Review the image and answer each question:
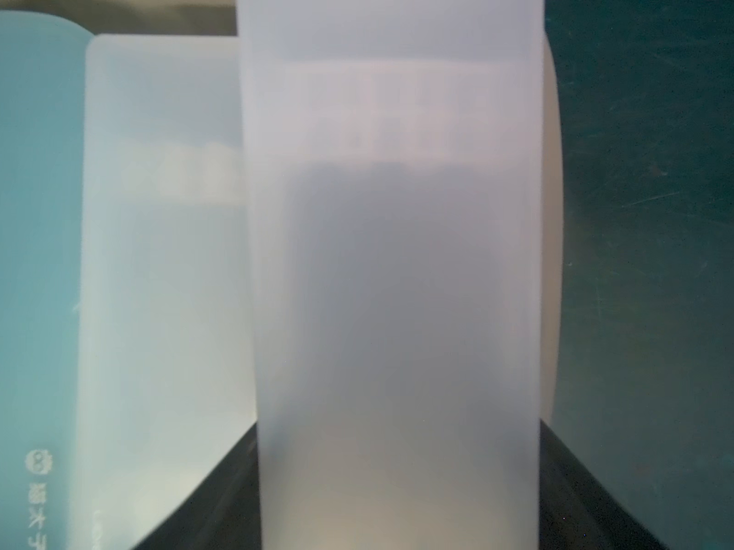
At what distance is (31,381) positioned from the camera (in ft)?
0.409

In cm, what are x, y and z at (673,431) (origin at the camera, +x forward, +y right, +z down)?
(15.4, 15.9, 7.6)

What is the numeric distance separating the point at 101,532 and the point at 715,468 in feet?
0.928

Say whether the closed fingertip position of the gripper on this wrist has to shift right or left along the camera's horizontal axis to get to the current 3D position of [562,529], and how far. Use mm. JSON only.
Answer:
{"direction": "right", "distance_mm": 34}

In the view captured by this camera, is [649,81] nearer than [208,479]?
No

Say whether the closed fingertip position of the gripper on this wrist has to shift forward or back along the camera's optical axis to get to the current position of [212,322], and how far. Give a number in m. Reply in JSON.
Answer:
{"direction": "forward", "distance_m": 0.026}

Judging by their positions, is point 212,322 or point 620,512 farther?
point 212,322

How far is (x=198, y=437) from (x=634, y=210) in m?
0.222

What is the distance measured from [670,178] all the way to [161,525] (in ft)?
0.770

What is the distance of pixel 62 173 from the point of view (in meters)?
0.122

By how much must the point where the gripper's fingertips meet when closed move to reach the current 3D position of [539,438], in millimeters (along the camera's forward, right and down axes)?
(-12, 37, -7)

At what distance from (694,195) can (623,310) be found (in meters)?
0.066

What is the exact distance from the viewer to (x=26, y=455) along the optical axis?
0.412 ft

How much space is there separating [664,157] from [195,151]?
0.220 m

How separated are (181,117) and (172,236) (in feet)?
0.138

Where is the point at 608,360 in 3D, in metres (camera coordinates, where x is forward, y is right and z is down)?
(0.155, 0.125, 0.042)

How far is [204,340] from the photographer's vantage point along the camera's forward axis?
0.398 ft

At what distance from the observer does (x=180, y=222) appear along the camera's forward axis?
4.74 inches

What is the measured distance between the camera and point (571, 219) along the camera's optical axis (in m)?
0.153

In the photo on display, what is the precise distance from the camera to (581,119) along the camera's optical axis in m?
0.151

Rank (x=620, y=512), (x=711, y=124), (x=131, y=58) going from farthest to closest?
1. (x=711, y=124)
2. (x=131, y=58)
3. (x=620, y=512)

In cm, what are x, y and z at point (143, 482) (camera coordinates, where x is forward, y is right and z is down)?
(12.4, -8.4, 7.3)

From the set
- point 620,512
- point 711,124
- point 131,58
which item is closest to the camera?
point 620,512

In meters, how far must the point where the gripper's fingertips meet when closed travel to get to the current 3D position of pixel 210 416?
0.074

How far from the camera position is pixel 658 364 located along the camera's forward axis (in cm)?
15.3

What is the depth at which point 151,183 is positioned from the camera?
12.0cm

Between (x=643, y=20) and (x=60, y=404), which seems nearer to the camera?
(x=60, y=404)
